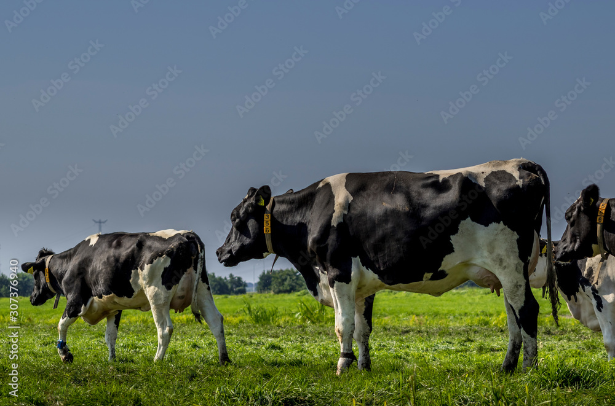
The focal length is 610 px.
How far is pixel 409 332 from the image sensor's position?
17594mm

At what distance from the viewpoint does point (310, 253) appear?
8906 millimetres

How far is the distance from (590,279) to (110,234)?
9.28m

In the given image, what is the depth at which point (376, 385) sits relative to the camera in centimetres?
691

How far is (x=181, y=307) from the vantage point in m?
11.5

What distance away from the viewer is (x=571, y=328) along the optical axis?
1747cm

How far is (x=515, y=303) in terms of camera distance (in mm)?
7547

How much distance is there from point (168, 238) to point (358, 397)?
5.99 meters

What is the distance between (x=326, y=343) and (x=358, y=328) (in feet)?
18.4

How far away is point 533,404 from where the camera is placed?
5.96 metres

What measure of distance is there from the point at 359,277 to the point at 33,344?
33.4ft

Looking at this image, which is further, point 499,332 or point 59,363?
point 499,332

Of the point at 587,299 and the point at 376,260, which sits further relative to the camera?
the point at 587,299

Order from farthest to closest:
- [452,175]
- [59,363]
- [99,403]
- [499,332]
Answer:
[499,332] → [59,363] → [452,175] → [99,403]

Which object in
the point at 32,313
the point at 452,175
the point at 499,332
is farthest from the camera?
the point at 32,313

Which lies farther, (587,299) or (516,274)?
(587,299)

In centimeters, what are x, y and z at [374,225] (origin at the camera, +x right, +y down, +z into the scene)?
(91, 30, 822)

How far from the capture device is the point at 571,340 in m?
14.7

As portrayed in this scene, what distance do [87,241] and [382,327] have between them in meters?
9.60

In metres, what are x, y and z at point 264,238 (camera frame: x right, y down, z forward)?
(-0.68, 0.56, 9.67)

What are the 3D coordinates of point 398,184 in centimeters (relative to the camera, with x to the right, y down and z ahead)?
(126, -26, 839)

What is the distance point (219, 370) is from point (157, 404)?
6.08 feet

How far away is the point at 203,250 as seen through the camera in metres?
11.7
